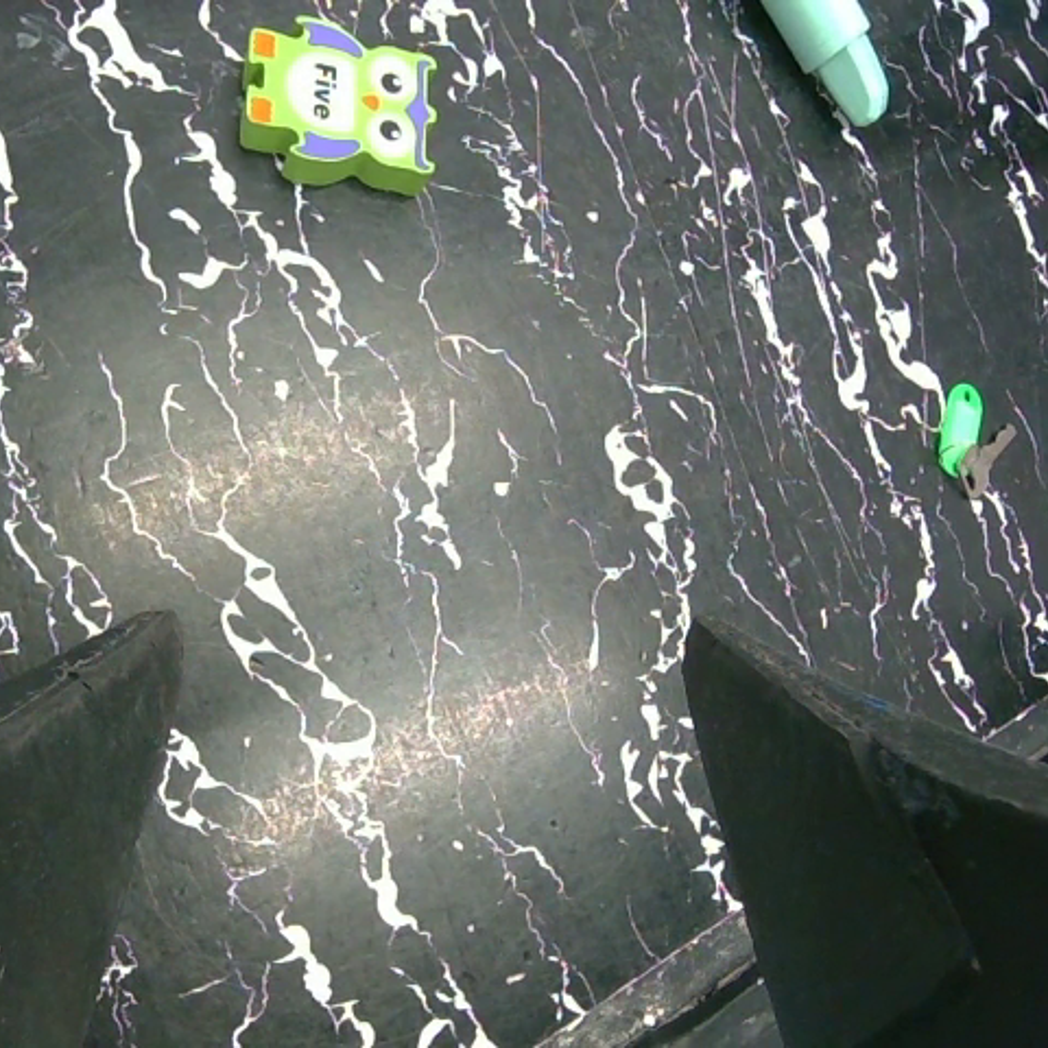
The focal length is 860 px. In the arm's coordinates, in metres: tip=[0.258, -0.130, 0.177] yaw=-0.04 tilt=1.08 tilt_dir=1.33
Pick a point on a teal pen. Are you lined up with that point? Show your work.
Teal pen: at (835, 33)
Where the gripper would land if lowered vertically: (273, 655)
Error right in the image ~ 0.233 m
Error up in the image ~ 0.283 m
Image right, in the arm's axes = (cos(yaw), sin(yaw)) = (cos(-0.04), sin(-0.04)) = (0.999, -0.040)
Image up, in the arm's axes = (-sin(yaw), cos(yaw)) = (0.040, 0.999)
Move = error right * image right + error up * image up = 0.233 * (0.999, -0.040) + 0.283 * (0.040, 0.999) = (0.244, 0.273) m
New position = tip + move = (0.258, -0.130) + (0.244, 0.273) = (0.502, 0.143) m
Length of the move = sqrt(0.244**2 + 0.273**2) = 0.366 m
Lined up (within 0.02 m)? 0.366 >= 0.02, so no
